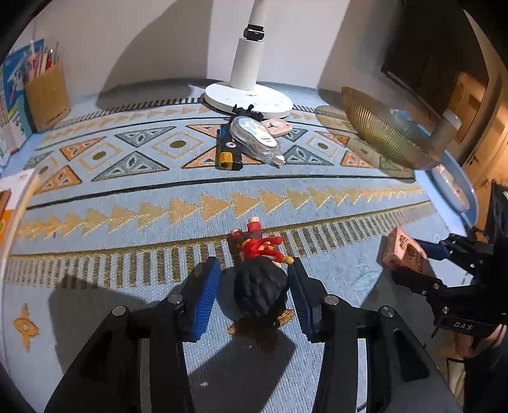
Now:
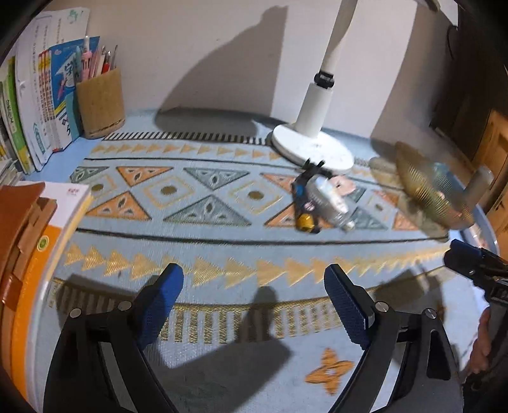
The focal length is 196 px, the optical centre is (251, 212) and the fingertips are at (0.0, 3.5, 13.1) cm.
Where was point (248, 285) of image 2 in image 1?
[160, 224]
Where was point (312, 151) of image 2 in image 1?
[243, 100]
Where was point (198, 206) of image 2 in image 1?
[122, 163]
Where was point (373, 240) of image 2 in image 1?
[313, 174]
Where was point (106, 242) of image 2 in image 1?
[46, 211]
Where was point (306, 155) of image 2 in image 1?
[235, 102]
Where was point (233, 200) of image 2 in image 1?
[155, 151]
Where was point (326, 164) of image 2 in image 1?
[257, 108]
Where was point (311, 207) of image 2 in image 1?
[233, 145]
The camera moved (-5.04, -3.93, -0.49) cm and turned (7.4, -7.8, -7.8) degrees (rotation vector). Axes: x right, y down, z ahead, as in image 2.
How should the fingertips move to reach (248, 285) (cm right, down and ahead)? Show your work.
Same point in image 1: (160, 224)
Lens distortion: too large to triangulate
Depth by eye ≈ 14.9 cm
Right of the camera ≈ -0.3 cm
Down from the camera ≈ 5.8 cm
Offset = (right, down, depth) − fingertips = (-0.3, 5.8, 14.9) − (0.0, 3.5, 13.1) = (-0.3, 2.3, 1.8) cm
Between the fingers? no
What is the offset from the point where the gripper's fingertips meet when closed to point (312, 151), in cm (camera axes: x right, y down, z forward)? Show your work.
Same point in image 1: (243, 100)
Lens distortion: too large to triangulate
Depth by eye ≈ 29.8 cm
Right of the camera ≈ 9.9 cm
Down from the camera ≈ -9.9 cm
Offset = (right, down, depth) − fingertips = (9.9, -9.9, 29.8) − (0.0, 3.5, 13.1) = (9.9, -13.4, 16.7) cm
Between the fingers? no
